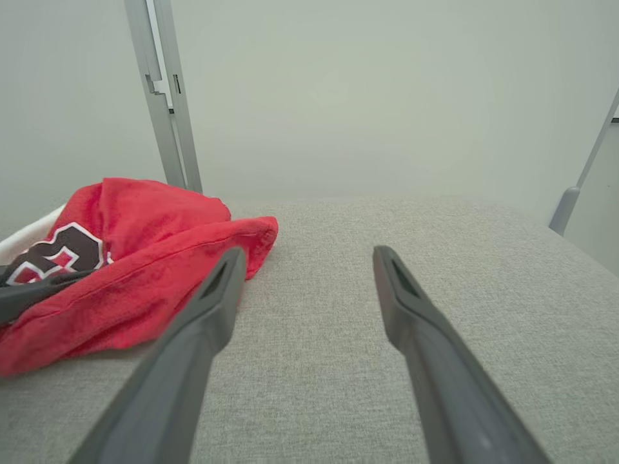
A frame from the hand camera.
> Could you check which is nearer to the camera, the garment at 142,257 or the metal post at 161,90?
the garment
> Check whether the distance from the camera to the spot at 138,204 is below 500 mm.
yes
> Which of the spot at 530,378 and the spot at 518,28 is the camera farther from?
the spot at 518,28
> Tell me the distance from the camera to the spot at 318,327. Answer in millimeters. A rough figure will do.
around 244 mm
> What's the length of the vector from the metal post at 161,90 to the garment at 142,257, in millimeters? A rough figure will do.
around 551 mm
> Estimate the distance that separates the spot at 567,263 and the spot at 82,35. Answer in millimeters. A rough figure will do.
around 838 mm
